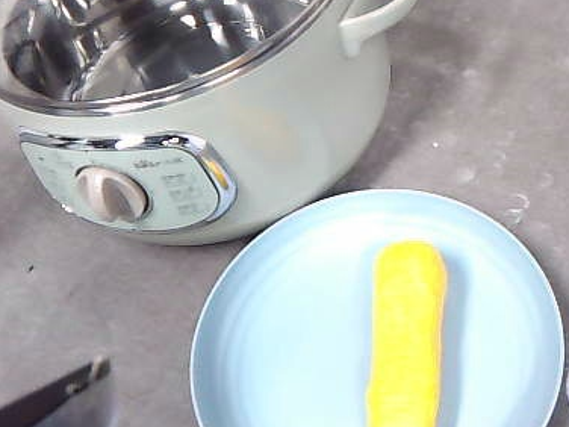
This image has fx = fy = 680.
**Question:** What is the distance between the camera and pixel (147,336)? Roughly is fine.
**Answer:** About 42 centimeters

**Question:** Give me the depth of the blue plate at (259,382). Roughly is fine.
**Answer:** About 38 centimeters

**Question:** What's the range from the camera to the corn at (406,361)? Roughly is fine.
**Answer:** About 33 centimeters

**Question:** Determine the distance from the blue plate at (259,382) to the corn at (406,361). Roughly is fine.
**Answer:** About 9 centimeters

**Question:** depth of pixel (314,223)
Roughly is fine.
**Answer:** About 42 centimeters

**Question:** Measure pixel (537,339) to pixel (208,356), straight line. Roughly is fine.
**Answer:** About 18 centimeters

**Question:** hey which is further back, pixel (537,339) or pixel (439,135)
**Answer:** Pixel (439,135)

